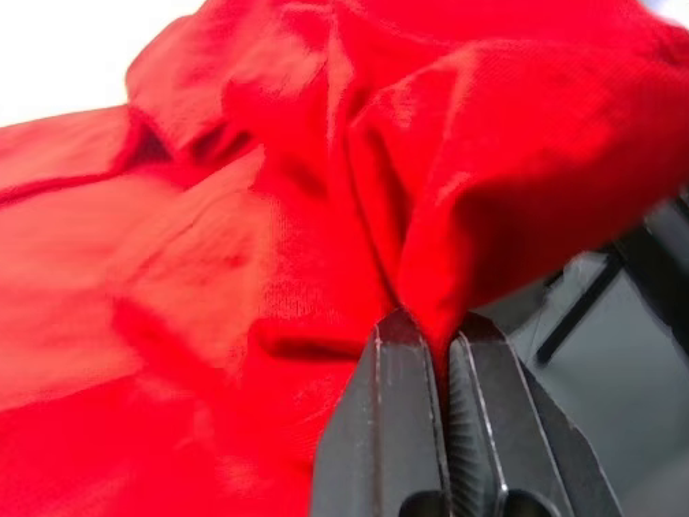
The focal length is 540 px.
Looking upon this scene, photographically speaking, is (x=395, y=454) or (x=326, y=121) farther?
(x=326, y=121)

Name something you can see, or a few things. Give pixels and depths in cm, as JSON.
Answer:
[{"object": "red cloth", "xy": [477, 212], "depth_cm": 7.3}]

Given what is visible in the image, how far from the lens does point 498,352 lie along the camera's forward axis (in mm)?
72

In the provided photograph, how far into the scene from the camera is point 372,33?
102mm

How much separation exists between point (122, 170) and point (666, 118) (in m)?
0.222

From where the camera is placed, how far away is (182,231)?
140 millimetres

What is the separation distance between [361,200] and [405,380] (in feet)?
0.126

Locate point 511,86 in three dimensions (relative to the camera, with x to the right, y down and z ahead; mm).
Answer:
(22, -23, 72)

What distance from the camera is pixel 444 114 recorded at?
77 millimetres

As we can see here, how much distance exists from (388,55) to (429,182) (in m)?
0.037

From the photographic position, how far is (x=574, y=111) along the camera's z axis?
69mm

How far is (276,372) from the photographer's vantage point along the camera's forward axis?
4.11 inches

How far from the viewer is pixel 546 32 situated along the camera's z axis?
0.290 feet

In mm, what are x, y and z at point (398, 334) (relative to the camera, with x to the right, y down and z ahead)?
(8, 11, 76)

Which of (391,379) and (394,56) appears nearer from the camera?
(391,379)

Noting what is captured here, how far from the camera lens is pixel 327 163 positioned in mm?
107

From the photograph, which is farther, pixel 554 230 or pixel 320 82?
pixel 320 82

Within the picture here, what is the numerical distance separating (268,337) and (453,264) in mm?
43
